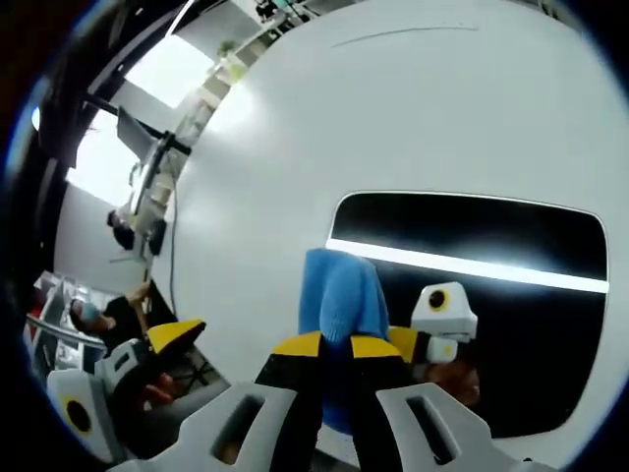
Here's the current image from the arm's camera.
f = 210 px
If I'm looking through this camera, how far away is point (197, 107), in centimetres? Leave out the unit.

315.3

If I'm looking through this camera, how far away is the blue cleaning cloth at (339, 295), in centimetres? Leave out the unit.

11.4

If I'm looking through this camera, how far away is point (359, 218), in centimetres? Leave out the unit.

15.1

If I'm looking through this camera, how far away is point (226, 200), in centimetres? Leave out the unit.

26.9

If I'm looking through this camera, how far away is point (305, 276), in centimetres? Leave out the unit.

13.2

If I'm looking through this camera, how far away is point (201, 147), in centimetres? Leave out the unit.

44.8

